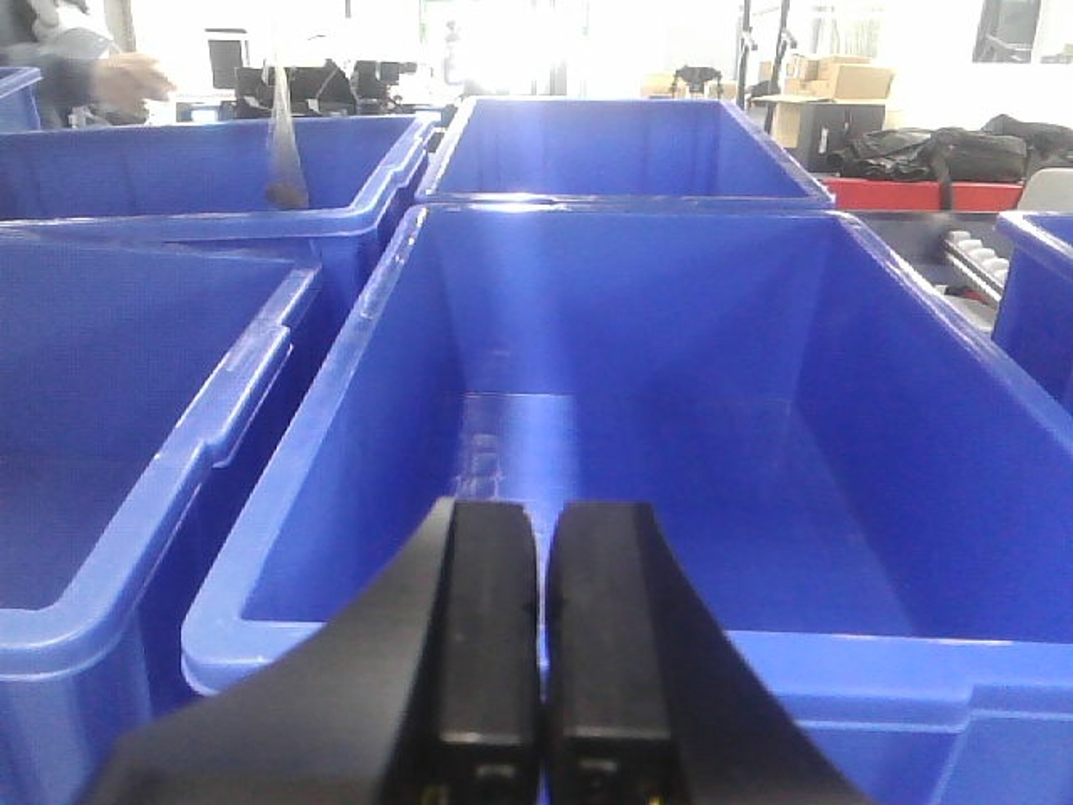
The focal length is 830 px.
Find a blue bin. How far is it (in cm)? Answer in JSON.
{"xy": [512, 150], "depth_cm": 108.5}
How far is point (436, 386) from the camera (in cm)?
63.9
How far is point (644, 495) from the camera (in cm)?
59.4
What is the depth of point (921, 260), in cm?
112.4
